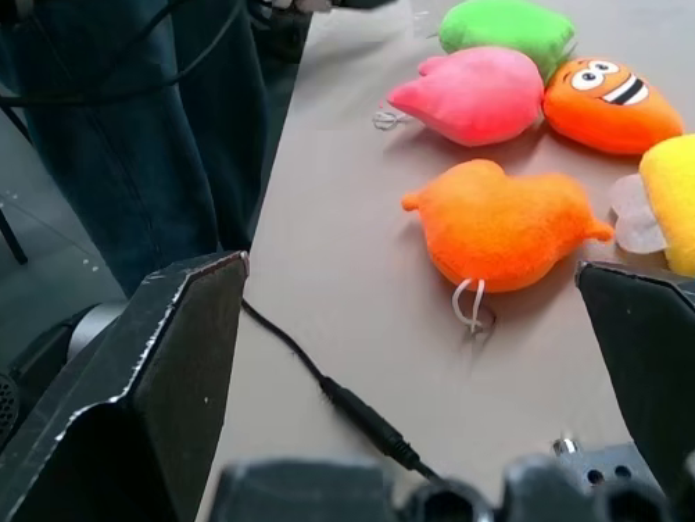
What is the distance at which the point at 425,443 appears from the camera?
23.4 centimetres

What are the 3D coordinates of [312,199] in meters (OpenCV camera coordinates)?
(-0.022, -0.040, 0.354)

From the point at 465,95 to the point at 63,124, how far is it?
0.424m

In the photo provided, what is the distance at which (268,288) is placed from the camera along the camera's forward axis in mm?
305

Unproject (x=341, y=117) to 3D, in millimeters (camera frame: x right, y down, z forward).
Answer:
(-4, -110, 416)

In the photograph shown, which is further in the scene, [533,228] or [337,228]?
[337,228]

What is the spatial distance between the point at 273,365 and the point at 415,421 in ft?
0.243

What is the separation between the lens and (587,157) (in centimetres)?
34.8

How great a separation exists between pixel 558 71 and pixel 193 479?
0.363 metres

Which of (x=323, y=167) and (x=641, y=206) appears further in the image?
(x=323, y=167)

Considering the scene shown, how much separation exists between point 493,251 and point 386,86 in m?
0.234

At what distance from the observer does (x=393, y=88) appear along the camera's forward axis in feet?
1.437

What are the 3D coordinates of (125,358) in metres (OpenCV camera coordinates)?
(-0.025, 0.011, 0.064)

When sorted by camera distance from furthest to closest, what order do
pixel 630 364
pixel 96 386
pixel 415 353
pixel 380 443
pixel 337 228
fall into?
pixel 337 228, pixel 415 353, pixel 380 443, pixel 630 364, pixel 96 386

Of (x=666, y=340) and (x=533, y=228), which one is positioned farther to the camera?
(x=533, y=228)

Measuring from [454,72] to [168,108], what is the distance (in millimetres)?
366

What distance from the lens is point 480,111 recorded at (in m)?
0.331

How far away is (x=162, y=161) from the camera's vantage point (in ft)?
2.104

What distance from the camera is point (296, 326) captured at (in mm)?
284

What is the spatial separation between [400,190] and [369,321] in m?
0.105

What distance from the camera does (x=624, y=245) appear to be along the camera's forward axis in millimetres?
278

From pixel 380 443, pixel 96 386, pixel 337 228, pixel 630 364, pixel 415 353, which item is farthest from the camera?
pixel 337 228

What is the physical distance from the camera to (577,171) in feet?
1.119
